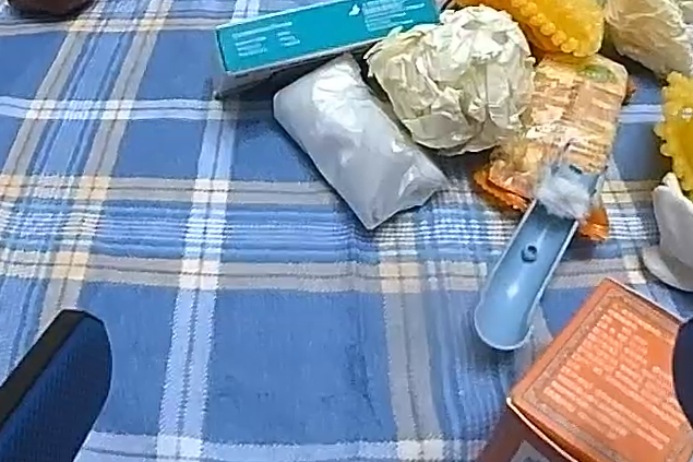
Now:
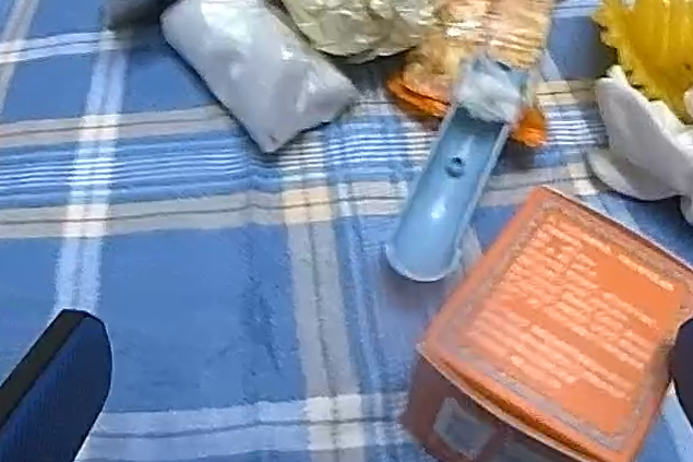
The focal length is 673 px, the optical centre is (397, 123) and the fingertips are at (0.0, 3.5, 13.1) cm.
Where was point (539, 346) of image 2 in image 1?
[600, 405]
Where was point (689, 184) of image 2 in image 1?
out of view
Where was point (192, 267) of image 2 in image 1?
[299, 324]
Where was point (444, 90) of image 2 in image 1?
[523, 186]
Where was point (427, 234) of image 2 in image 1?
[503, 309]
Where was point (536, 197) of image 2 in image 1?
[603, 286]
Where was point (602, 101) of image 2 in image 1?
[657, 204]
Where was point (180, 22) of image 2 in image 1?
[292, 105]
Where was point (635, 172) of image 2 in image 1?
[680, 267]
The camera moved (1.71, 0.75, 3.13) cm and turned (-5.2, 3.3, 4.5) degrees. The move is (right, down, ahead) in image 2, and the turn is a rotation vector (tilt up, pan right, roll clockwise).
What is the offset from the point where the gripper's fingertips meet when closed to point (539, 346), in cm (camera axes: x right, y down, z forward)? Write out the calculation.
In image 1: (600, 405)
Lens distortion: too large to triangulate
Estimated depth ~ 11.3 cm
Right of the camera ~ 2.5 cm
Down from the camera ~ 4.0 cm
Offset = (right, down, depth) - fingertips = (2.5, 4.0, 11.3) - (0.0, 3.5, 13.1) = (2.5, 0.5, -1.8) cm
Between the fingers? maybe
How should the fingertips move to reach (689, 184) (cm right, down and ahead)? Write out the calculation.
In image 1: out of view, so can't triangulate
Estimated depth ~ 17.1 cm
Right of the camera ~ 8.0 cm
Down from the camera ~ 1.7 cm
Offset = (right, down, depth) - fingertips = (8.0, 1.7, 17.1) - (0.0, 3.5, 13.1) = (8.0, -1.8, 4.0) cm
Between the fingers? no
